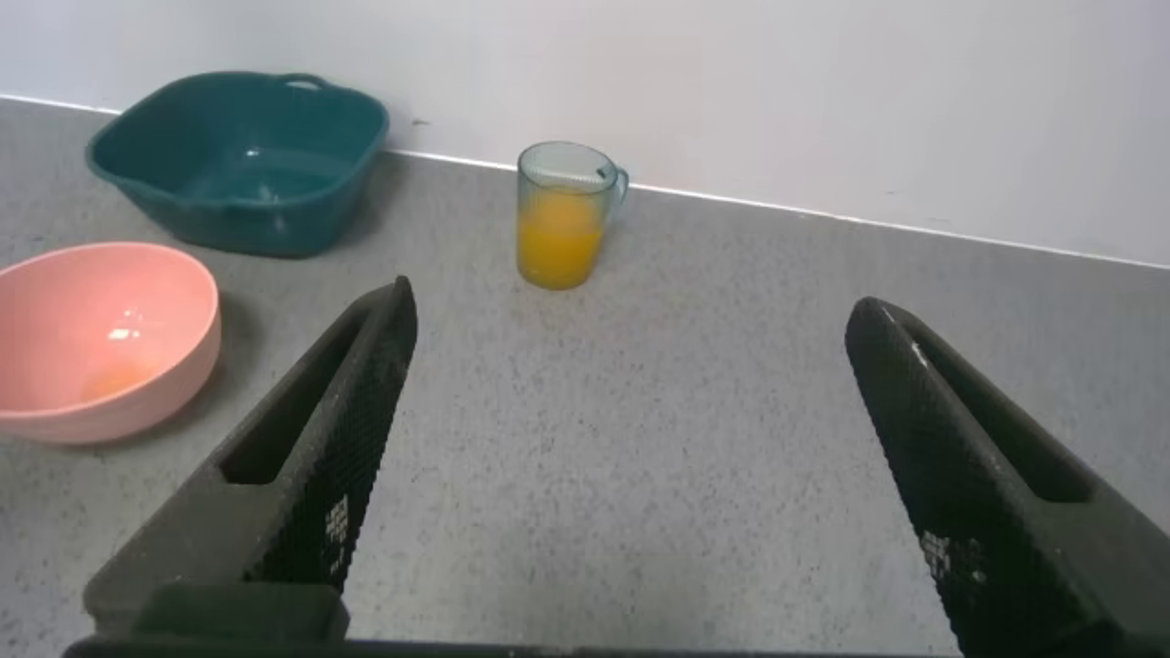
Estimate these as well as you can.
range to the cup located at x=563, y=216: 49 centimeters
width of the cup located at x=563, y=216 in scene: 8 centimeters
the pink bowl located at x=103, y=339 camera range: 41 centimeters
